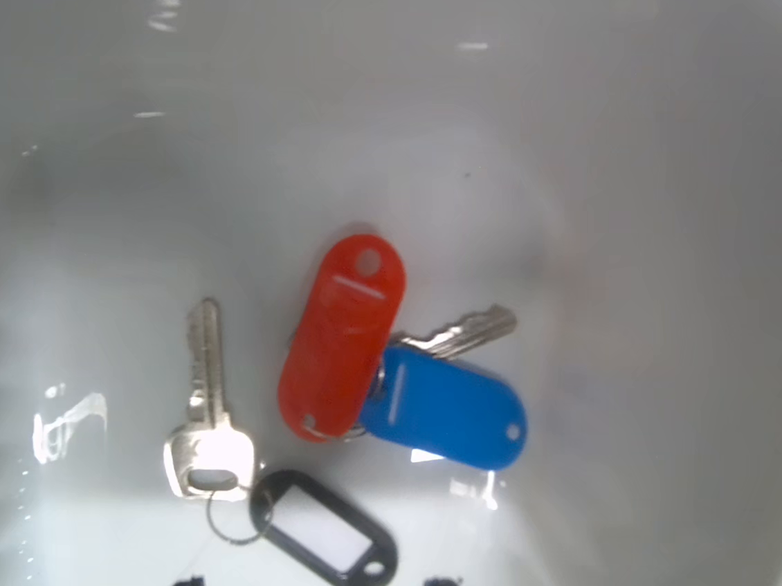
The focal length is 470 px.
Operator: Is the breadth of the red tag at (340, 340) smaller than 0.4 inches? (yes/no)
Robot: No.
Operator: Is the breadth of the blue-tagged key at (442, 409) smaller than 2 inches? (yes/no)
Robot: Yes.
